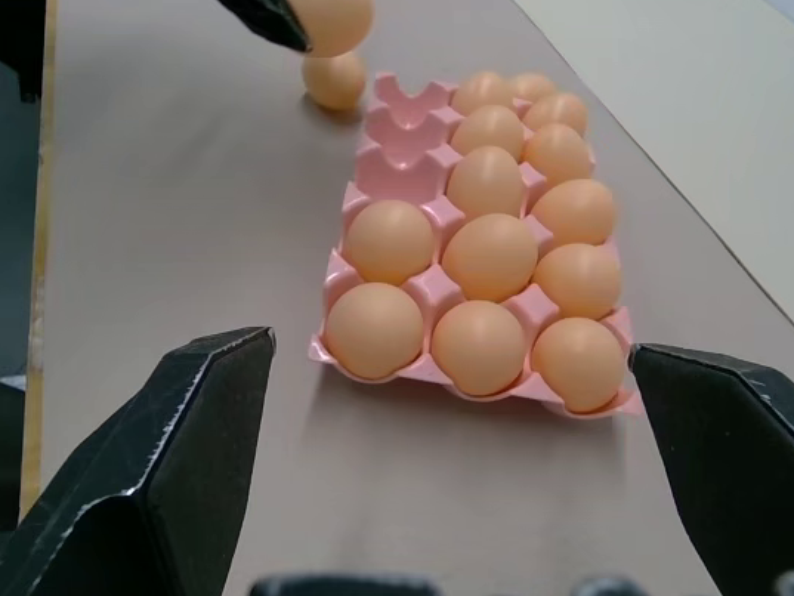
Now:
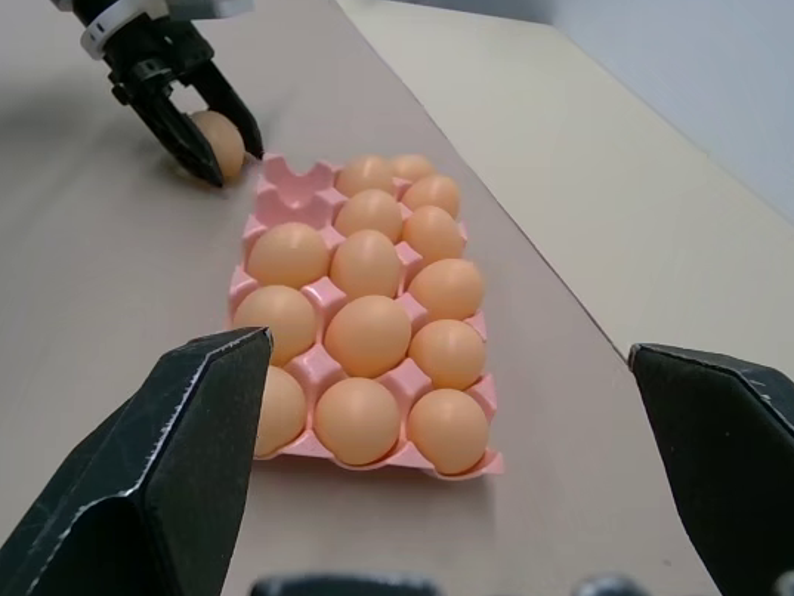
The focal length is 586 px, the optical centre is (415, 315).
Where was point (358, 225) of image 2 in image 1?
[477, 142]
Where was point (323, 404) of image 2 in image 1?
[440, 328]
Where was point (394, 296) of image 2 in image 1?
[517, 217]
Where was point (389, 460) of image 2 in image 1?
[513, 391]
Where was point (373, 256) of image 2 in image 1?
[494, 174]
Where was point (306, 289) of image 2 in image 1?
[422, 207]
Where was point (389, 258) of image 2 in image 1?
[512, 176]
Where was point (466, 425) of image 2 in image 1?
[598, 359]
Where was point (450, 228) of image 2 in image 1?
[578, 147]
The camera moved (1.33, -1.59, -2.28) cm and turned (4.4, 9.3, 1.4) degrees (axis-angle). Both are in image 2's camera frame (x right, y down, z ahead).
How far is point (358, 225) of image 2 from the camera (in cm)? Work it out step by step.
Match in image 1: (477, 142)
Lens distortion: small
Without the rotation = (477, 142) rotated by (-4.4, -9.3, -1.4) degrees = (378, 190)
Shift in y = 190 − 225 = -35 px
Pixels from centre = 190 − 315 = -125 px
Depth = (focal length × move down − pixels from centre × move ahead) ÷ shift = (586 × (-1.59) − (-125) × (-2.28)) ÷ (-35) = (-931.74 − 285) ÷ (-35) = -1216.74 ÷ (-35) = 34.8 cm
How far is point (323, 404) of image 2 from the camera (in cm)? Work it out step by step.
Match in image 1: (440, 328)
Lens distortion: small
Without the rotation = (440, 328) rotated by (-4.4, -9.3, -1.4) degrees = (345, 374)
Shift in y = 374 − 404 = -30 px
Pixels from centre = 374 − 315 = 59 px
Depth = (focal length × move down − pixels from centre × move ahead) ÷ shift = (586 × (-1.59) − 59 × (-2.28)) ÷ (-30) = (-931.74 − (-134.52)) ÷ (-30) = -797.22 ÷ (-30) = 26.6 cm
